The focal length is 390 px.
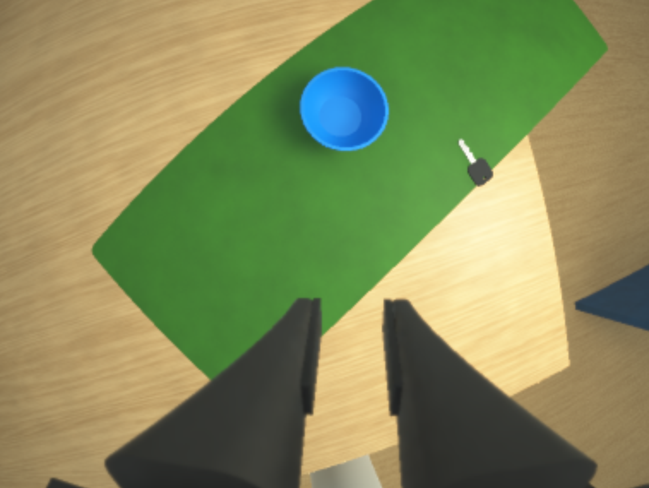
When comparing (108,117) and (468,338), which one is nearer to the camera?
(108,117)

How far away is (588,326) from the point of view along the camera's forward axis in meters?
1.485

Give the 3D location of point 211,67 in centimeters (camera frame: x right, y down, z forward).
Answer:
(-11.9, -18.3, 37.1)

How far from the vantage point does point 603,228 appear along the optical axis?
1.474 m

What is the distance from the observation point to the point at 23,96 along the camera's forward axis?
34.6 cm

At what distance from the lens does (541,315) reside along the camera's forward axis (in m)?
0.424

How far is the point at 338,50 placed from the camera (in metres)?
0.384

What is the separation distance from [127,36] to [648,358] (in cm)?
244.3

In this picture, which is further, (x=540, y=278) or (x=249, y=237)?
(x=540, y=278)

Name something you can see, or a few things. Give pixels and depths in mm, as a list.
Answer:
- bowl (345, 108): 384 mm
- key (476, 166): 403 mm

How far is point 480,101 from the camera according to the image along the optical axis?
40.4 centimetres

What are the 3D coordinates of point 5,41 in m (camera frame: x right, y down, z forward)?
(-0.404, -0.257, 0.338)

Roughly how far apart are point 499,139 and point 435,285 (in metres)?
0.182

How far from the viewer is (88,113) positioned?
1.175ft

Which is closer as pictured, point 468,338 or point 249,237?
point 249,237

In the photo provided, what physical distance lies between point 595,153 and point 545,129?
0.307 metres

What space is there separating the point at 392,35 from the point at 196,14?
8.54 inches

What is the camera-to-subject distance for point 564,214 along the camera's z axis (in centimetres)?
144.4
